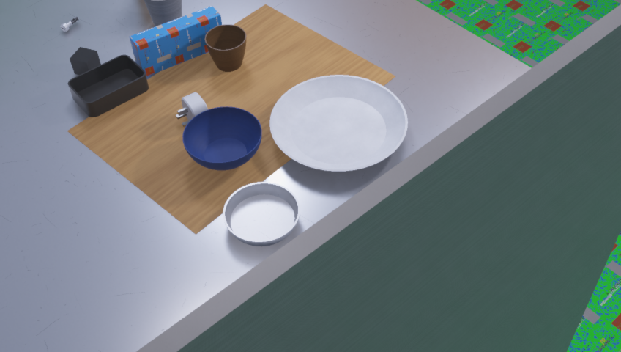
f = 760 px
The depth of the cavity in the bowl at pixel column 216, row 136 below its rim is 42 mm.
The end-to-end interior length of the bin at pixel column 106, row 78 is 109 mm.
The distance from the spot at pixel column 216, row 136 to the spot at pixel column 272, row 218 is 191 mm.
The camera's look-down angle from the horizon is 48°.
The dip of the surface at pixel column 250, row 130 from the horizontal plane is 56°.
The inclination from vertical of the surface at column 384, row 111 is 59°.
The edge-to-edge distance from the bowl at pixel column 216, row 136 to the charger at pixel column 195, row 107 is 14 mm.
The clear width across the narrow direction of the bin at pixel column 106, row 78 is 70 mm.
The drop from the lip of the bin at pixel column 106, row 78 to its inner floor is 29 mm.
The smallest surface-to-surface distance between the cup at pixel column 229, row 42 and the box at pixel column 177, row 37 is 13 mm.
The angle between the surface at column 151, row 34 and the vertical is 90°.
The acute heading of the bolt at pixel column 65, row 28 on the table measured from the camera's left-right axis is 55°.
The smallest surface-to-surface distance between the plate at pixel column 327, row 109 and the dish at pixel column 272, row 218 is 49 mm.
